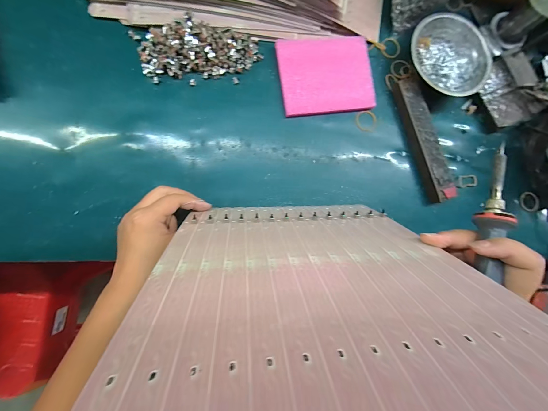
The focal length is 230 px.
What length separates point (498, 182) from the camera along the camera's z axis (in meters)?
0.206

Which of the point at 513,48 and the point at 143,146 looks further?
the point at 513,48

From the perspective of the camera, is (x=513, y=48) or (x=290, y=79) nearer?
(x=290, y=79)

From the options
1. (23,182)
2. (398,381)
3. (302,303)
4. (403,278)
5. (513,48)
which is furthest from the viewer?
(513,48)

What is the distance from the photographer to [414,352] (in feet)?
0.371

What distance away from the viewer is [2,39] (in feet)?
0.961

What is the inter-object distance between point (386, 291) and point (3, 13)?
538 mm

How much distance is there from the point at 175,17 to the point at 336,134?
27.4 cm

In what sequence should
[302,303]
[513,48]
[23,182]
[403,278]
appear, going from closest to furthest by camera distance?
[302,303], [403,278], [23,182], [513,48]

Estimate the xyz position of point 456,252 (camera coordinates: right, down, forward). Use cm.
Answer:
(17.9, 4.6, 22.6)

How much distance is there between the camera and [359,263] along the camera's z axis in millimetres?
183

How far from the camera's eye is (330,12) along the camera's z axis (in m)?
0.332

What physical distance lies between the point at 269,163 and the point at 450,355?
0.276m

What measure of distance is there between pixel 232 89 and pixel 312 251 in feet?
0.859

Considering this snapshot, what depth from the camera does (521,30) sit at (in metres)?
0.384

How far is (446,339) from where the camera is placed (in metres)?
0.119

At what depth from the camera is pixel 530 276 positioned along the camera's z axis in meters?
0.176

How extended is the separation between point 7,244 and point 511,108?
0.758 m

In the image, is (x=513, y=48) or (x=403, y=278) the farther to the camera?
(x=513, y=48)

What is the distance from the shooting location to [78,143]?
0.302 metres

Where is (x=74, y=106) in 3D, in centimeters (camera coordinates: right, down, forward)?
(-26.4, -13.1, 30.6)

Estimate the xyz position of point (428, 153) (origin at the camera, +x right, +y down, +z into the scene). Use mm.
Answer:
(230, -77, 343)

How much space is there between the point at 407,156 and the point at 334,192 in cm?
13.3
